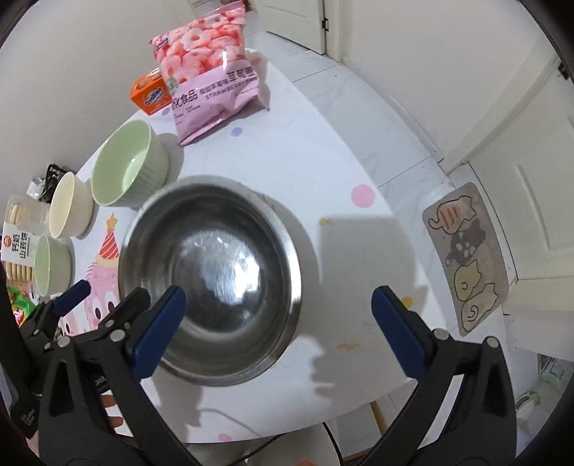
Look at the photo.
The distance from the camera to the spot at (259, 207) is 0.168 m.
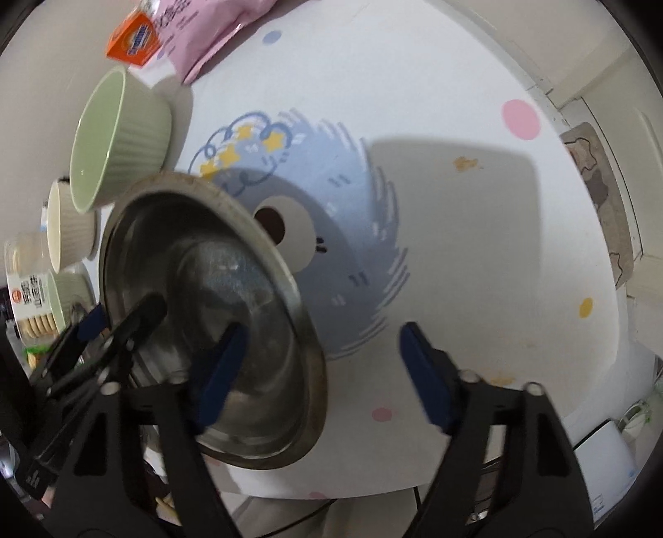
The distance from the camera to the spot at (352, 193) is 0.128 m.
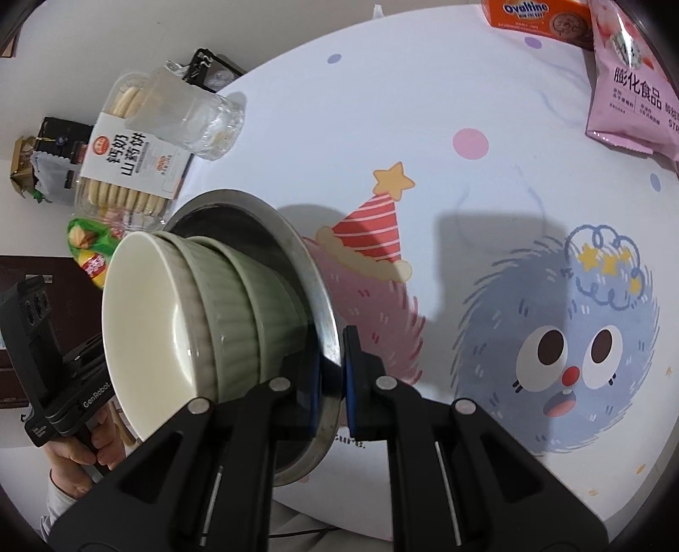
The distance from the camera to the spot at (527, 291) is 0.126 m.
